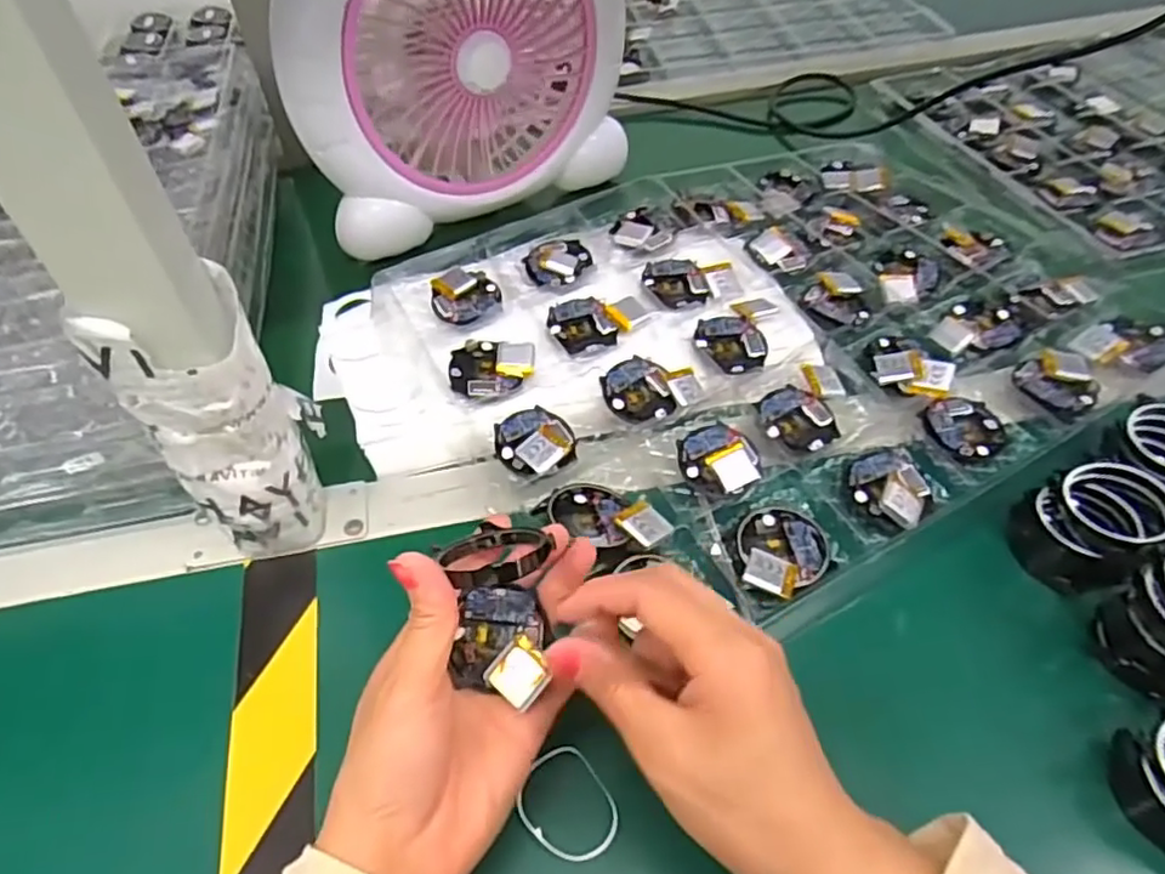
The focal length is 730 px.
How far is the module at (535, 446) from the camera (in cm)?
40.2
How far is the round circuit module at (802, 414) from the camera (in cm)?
41.3
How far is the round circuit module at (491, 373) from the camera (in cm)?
42.7
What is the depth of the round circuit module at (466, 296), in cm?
45.9
